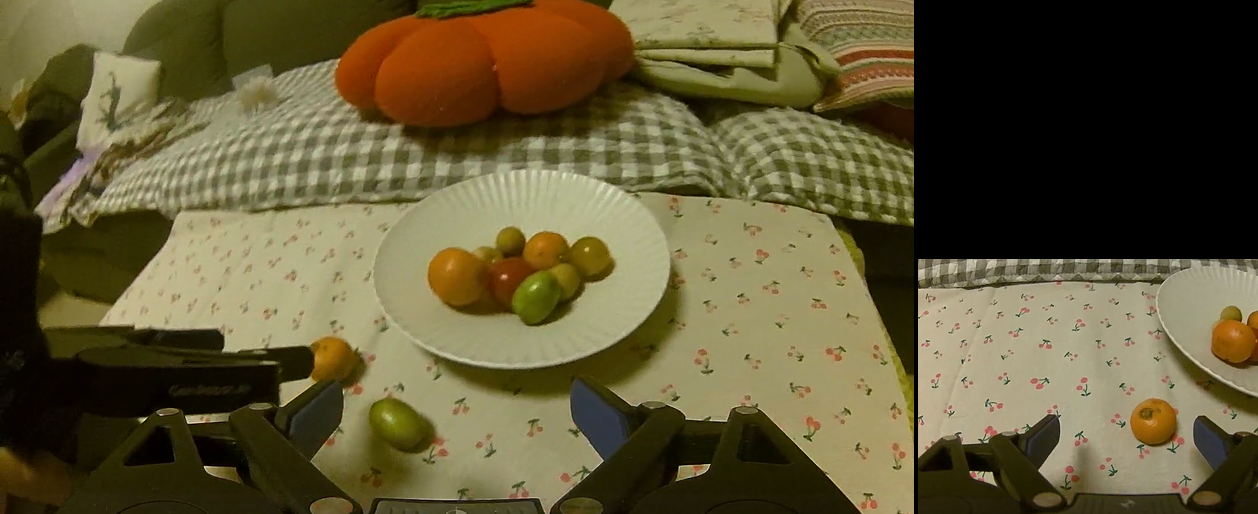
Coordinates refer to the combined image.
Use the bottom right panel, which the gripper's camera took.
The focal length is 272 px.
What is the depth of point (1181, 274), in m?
0.310
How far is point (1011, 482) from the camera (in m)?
0.066
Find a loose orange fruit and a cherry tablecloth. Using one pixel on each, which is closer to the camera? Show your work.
Loose orange fruit: pixel (1153, 421), depth ≈ 19.2 cm
Cherry tablecloth: pixel (984, 348), depth ≈ 25.7 cm
Comparison: 19.2 < 25.7
Answer: loose orange fruit
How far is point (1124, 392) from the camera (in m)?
0.234
